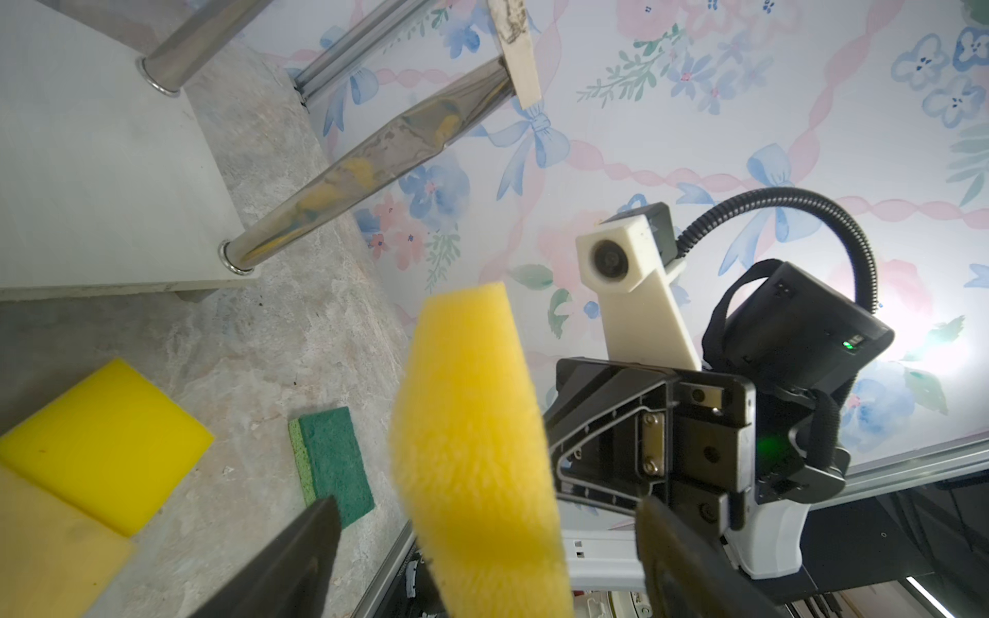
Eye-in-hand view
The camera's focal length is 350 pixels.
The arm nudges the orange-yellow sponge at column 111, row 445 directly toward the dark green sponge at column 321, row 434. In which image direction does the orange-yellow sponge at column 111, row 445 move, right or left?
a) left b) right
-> b
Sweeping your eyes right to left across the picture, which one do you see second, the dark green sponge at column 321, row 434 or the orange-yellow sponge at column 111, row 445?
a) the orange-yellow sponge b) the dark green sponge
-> a
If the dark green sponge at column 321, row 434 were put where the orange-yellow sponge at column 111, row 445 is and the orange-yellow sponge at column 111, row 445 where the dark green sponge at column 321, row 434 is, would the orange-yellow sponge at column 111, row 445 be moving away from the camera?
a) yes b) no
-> a
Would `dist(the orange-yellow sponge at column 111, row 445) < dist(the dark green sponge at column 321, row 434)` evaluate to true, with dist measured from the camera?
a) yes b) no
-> a
